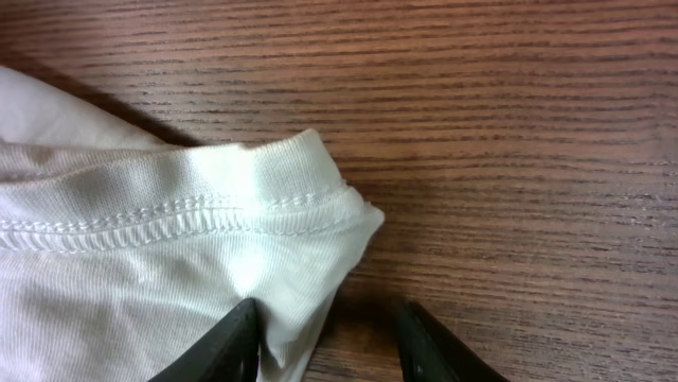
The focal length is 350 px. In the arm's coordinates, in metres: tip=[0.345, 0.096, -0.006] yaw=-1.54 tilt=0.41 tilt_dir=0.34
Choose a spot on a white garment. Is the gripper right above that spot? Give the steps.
White garment: at (156, 231)
Spot straight below the gripper: (337, 309)
Gap right in the image ≈ -0.052 m
Gap up in the image ≈ 0.023 m
Image right, in the arm's axes = (cos(yaw), sin(yaw)) = (cos(-1.54), sin(-1.54)) = (0.031, -1.000)
Image up, in the arm's axes = (-sin(yaw), cos(yaw)) = (1.000, 0.031)
Move = gap right × image right + gap up × image up = -0.052 × (0.031, -1.000) + 0.023 × (1.000, 0.031) = (0.021, 0.053) m
New position = tip + move = (0.345, 0.096) + (0.021, 0.053) = (0.366, 0.149) m
Length of the move = √(0.021² + 0.053²) = 0.057 m
Lined up (within 0.02 m)? 0.057 ≥ 0.02, so no
